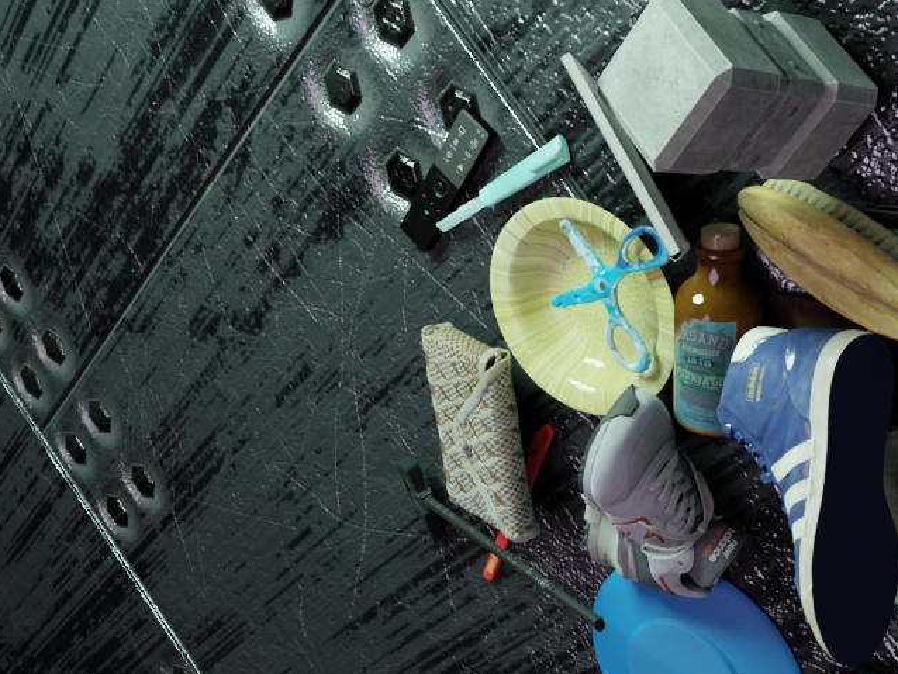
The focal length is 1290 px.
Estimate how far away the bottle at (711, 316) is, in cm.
96.3
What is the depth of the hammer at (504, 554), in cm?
114.9
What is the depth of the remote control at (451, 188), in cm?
111.8
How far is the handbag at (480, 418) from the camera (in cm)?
115.7
